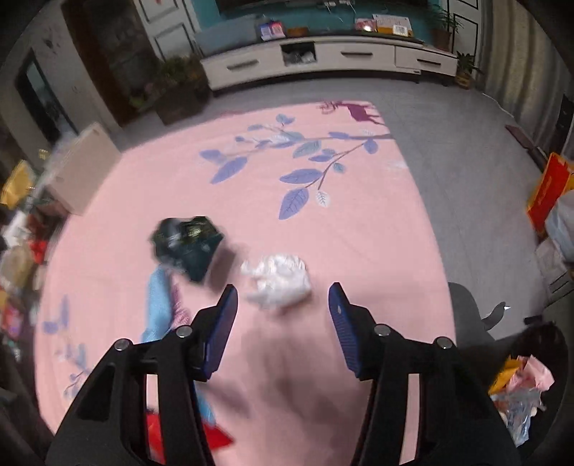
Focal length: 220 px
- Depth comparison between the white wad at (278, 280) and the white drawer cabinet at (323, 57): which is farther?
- the white drawer cabinet
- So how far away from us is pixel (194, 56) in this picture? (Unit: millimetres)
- 1247 mm
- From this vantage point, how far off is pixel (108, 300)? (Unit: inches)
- 8.2 in
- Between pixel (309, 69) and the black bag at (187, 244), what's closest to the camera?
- the black bag at (187, 244)
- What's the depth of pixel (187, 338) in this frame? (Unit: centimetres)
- 7.1 cm
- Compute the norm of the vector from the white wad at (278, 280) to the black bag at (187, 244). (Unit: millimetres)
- 81 mm
